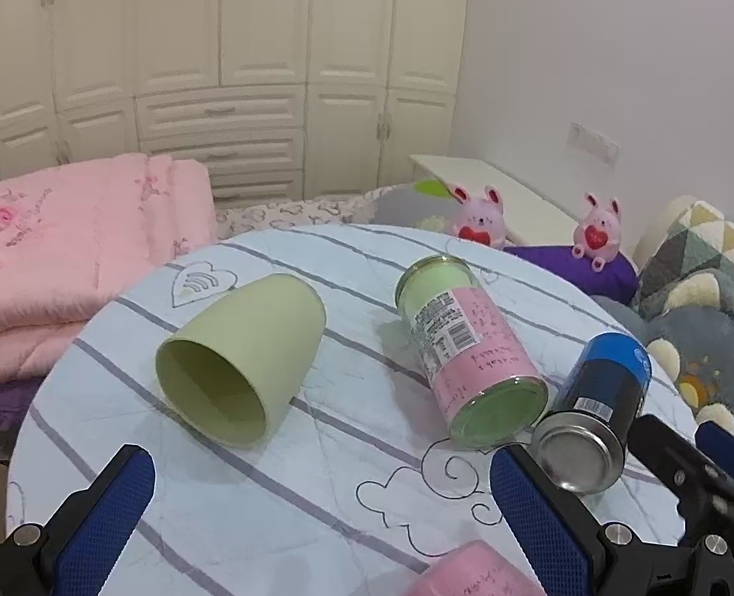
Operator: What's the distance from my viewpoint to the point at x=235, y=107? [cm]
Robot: 167.3cm.
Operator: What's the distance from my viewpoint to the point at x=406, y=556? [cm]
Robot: 18.1cm.
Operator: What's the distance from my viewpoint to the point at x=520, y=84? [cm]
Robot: 150.2cm.
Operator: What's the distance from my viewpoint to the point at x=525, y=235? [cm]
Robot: 115.0cm.
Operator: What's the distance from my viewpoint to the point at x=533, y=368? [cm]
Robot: 22.4cm.
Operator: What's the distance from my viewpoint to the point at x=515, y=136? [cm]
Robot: 161.2cm.
